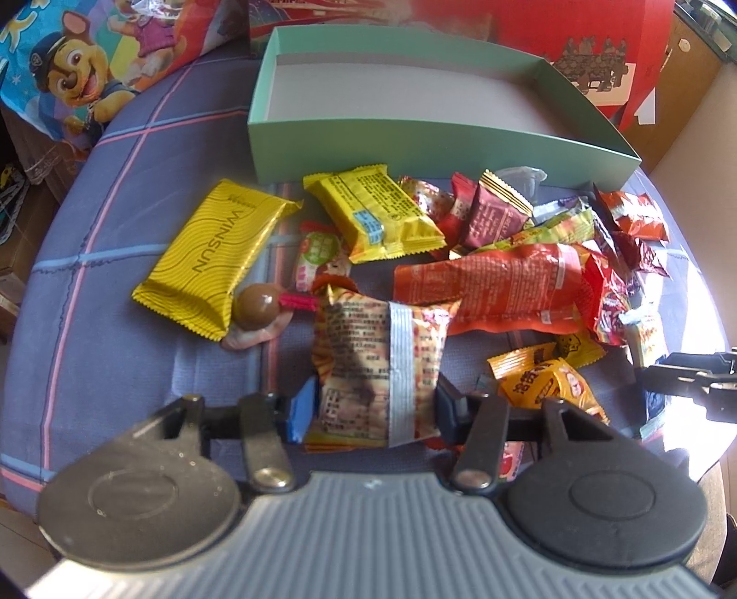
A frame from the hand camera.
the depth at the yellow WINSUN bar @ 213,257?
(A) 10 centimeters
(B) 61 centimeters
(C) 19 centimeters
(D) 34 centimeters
(C)

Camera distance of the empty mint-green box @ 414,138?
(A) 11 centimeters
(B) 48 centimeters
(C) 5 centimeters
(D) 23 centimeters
(D)

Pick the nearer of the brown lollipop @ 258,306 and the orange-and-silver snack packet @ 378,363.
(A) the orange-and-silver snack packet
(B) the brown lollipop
(A)

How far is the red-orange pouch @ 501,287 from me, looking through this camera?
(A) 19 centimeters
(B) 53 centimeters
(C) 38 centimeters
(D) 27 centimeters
(A)

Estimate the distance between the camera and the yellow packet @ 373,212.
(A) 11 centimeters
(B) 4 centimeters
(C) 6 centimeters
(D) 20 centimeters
(D)

